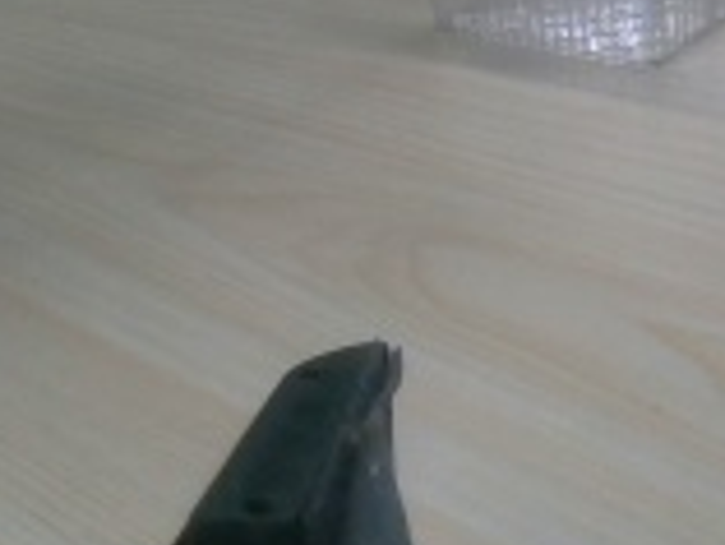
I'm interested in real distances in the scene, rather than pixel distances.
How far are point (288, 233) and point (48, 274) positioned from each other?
6.5 cm

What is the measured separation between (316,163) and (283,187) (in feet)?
0.051

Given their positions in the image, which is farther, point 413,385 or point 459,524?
point 413,385

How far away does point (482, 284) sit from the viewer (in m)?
0.248

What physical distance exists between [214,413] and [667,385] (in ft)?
0.325

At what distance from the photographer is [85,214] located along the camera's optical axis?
315mm

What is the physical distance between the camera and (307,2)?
1.447 ft

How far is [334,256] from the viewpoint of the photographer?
0.890 ft

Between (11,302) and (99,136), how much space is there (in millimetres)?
97

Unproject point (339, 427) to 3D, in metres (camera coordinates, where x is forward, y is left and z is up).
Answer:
(0.084, 0.002, -0.013)

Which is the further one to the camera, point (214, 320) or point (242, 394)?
point (214, 320)

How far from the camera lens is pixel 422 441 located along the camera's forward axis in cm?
20.7

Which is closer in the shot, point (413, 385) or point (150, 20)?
point (413, 385)

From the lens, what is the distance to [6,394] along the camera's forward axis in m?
0.248

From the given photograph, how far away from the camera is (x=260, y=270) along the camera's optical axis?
10.71 inches

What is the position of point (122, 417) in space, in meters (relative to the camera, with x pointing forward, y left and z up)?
(0.232, 0.052, -0.033)

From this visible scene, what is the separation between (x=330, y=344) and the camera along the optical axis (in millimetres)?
240

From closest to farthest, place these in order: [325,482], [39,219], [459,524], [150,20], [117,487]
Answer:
[325,482] → [459,524] → [117,487] → [39,219] → [150,20]

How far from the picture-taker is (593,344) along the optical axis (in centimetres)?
22.1

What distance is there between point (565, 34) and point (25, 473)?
0.226 metres

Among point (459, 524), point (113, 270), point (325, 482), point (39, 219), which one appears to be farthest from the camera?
point (39, 219)

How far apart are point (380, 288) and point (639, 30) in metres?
0.139

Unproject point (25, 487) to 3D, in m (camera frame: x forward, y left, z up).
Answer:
(0.219, 0.069, -0.045)
